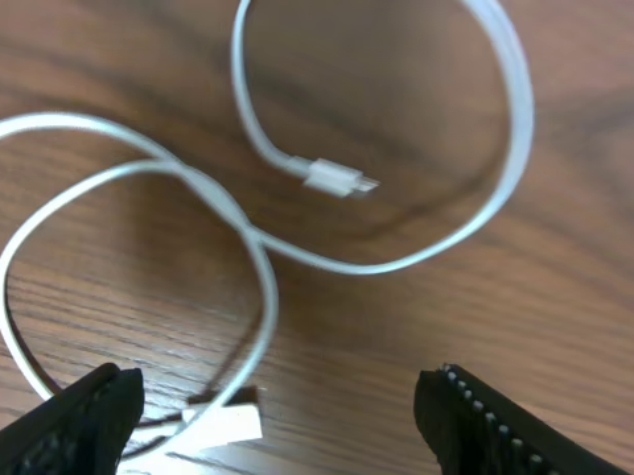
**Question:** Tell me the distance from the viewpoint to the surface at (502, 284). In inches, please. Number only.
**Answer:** 7.0

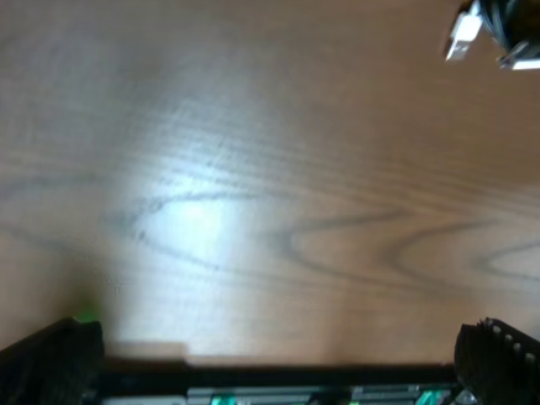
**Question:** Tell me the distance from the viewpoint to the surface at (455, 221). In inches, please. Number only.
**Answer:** 12.6

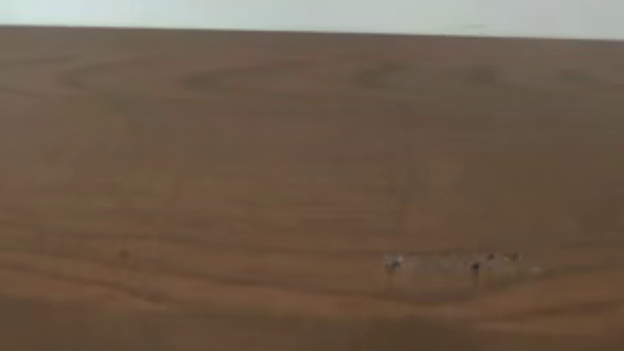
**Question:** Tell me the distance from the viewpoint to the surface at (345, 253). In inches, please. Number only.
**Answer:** 14.1

